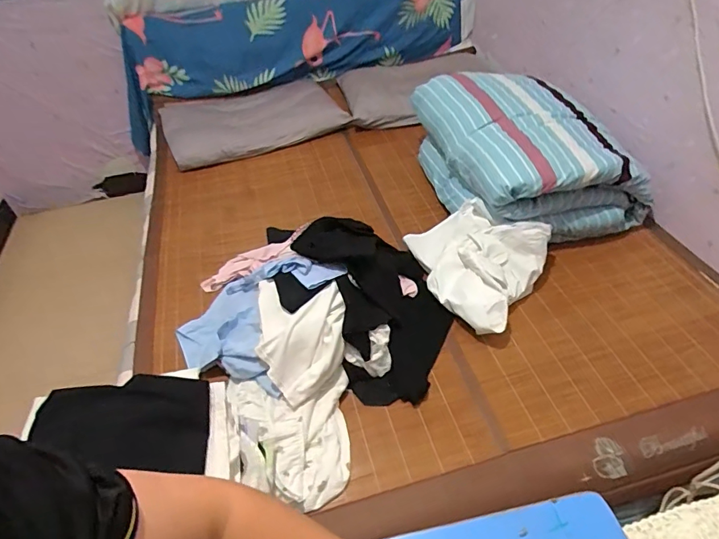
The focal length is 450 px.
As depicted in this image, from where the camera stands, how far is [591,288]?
1204 mm

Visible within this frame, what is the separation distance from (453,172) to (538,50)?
0.767 meters

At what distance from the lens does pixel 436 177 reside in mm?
1481

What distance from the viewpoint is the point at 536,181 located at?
1.100 metres

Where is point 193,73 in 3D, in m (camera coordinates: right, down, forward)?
(-0.713, -0.846, 1.916)

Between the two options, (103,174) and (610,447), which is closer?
(610,447)

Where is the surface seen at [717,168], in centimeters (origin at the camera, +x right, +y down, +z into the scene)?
(94.1, -26.7, 117.2)

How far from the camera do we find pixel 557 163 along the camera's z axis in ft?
3.787

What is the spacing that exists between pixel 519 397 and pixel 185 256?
3.410ft

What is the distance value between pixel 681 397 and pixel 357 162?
125.6 cm

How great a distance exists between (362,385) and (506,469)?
33.9 centimetres

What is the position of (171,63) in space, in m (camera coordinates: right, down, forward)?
(-0.827, -0.904, 1.958)

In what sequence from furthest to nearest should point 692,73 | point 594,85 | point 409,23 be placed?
point 409,23 → point 594,85 → point 692,73

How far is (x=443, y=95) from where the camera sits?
4.660 ft

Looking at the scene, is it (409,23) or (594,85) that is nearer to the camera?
(594,85)

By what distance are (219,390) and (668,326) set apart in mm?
1067

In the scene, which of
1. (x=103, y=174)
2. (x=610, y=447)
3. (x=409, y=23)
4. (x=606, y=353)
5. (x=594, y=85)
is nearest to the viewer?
(x=610, y=447)

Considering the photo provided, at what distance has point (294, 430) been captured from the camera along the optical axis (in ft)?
3.014

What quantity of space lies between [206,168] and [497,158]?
108.6 centimetres

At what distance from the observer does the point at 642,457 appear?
2.912 feet

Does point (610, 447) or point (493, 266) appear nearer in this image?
point (610, 447)

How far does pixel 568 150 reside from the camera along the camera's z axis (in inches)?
46.44

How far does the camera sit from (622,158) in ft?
3.856
